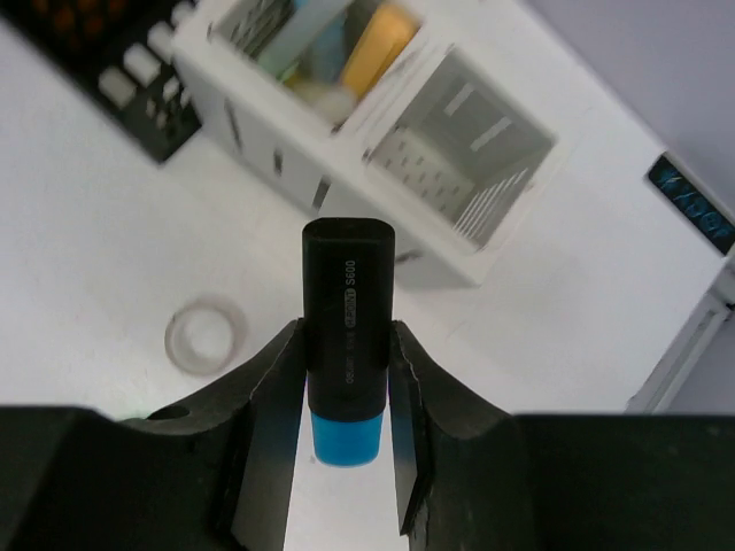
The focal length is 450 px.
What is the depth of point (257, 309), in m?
0.35
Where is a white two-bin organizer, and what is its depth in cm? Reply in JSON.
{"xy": [445, 155], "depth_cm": 37.5}
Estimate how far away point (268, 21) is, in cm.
26.9
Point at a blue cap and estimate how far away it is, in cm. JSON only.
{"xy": [342, 444], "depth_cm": 13.7}
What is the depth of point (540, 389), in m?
0.38
